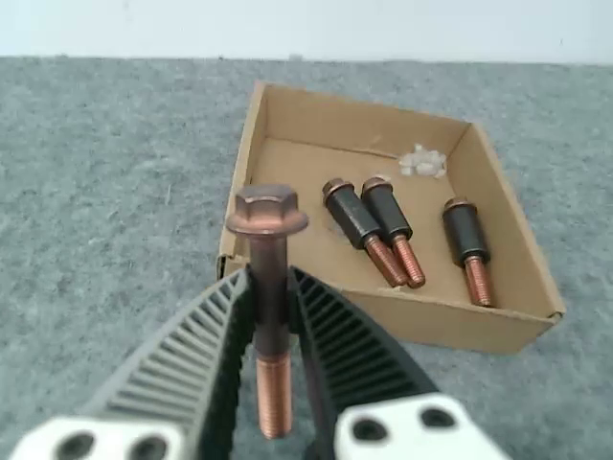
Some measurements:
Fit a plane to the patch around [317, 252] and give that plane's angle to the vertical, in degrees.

about 89 deg

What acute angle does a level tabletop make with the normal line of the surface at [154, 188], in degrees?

about 90 deg

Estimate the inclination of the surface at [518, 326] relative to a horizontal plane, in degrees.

about 85 deg

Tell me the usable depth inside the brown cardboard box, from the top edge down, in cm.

about 4 cm

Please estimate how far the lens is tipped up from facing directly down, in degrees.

about 45 deg

